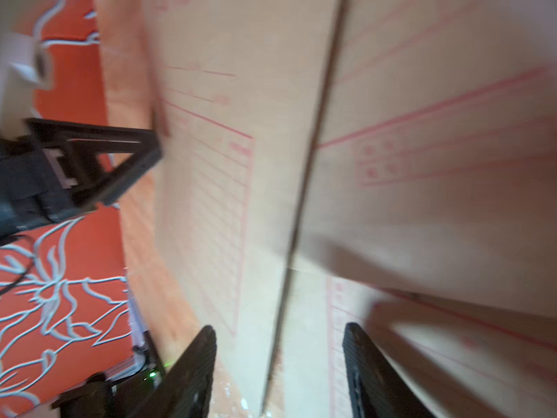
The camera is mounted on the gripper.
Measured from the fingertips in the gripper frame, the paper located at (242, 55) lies 0.020 meters left, 0.097 meters up and 0.074 meters forward.
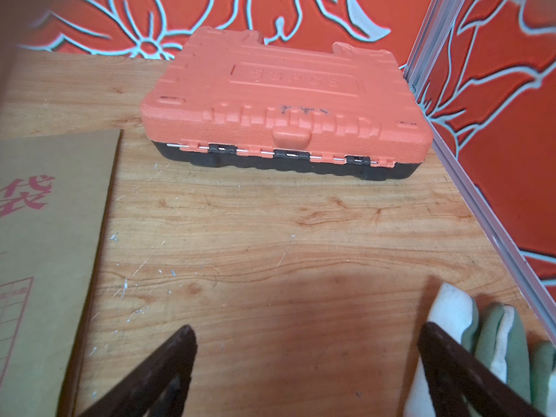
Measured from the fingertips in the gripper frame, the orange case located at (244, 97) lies 0.061 meters left, 0.073 meters up and 0.173 meters forward.
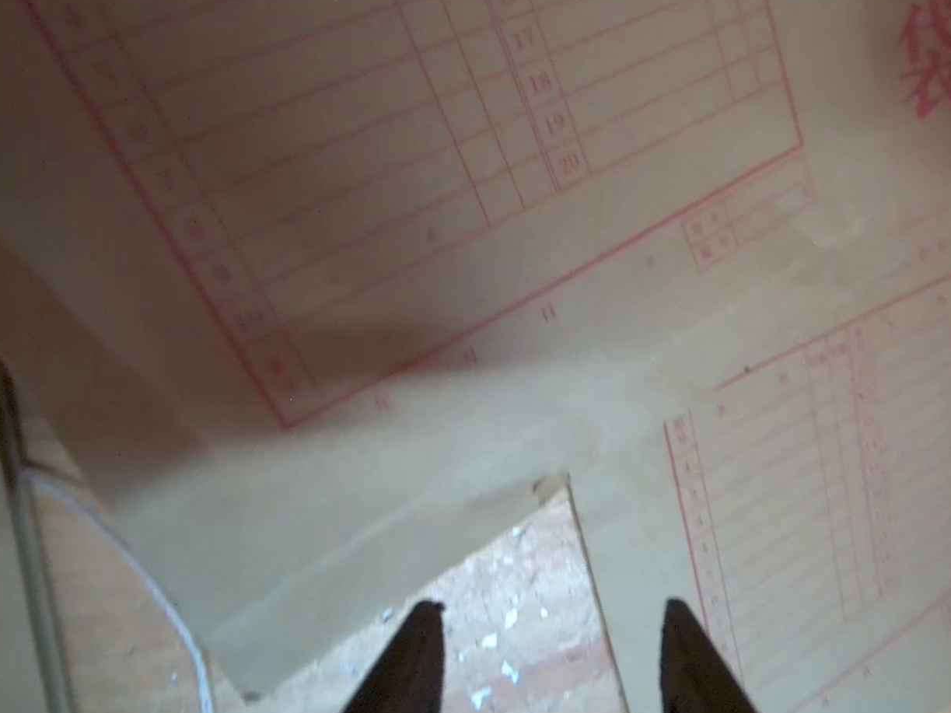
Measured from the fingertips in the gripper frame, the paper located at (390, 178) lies 0.037 meters left, 0.062 meters up and 0.064 meters forward.
